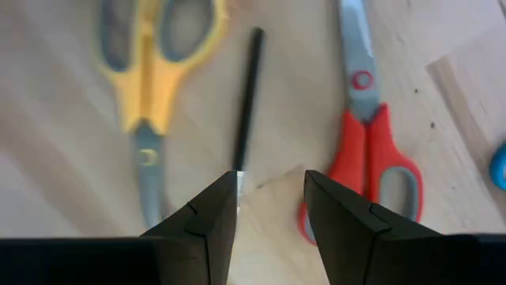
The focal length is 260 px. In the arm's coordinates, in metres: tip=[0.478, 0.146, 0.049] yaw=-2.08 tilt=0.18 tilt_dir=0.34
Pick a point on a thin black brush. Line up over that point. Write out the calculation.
Thin black brush: at (247, 95)
Spot straight below the gripper: (280, 150)
Gap right in the image ≈ -0.020 m
Gap up in the image ≈ 0.034 m
Image right, in the arm's axes = (cos(yaw), sin(yaw)) = (cos(-2.08), sin(-2.08)) = (-0.487, -0.873)
Image up, in the arm's axes = (-sin(yaw), cos(yaw)) = (0.873, -0.487)
Move = gap right · image right + gap up · image up = -0.020 · (-0.487, -0.873) + 0.034 · (0.873, -0.487) = (0.039, 0.001) m
New position = tip + move = (0.478, 0.146) + (0.039, 0.001) = (0.517, 0.147) m
Distance to move = √(0.039² + 0.001²) = 0.039 m
Already lined up (within 0.02 m)? 0.039 ≥ 0.02, so no
